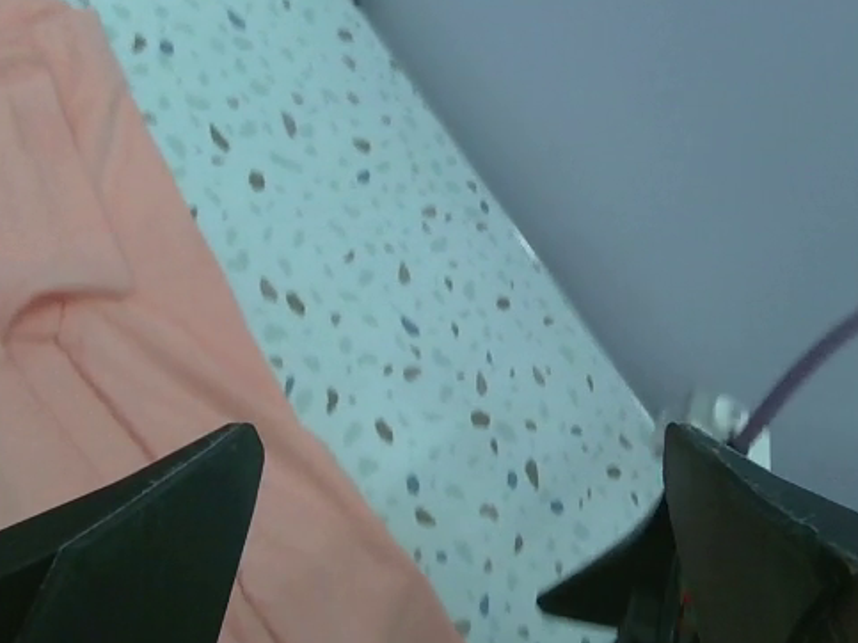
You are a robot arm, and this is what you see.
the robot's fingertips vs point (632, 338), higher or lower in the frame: lower
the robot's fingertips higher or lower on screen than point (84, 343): lower
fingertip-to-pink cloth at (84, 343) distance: 36.1 cm
